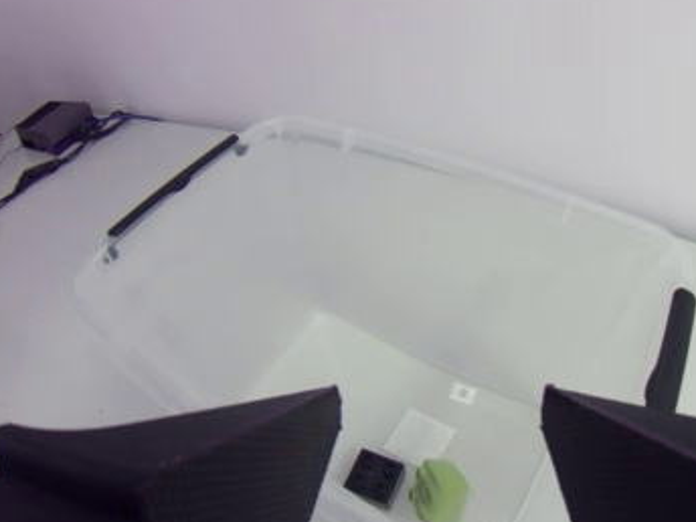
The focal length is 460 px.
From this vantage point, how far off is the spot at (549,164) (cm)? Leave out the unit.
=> 46.7
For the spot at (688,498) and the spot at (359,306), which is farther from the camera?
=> spot at (359,306)
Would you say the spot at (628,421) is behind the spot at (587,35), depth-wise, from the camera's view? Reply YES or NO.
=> NO
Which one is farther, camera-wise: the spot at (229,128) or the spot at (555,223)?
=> spot at (229,128)
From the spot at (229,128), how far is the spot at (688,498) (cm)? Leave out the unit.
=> 74.4
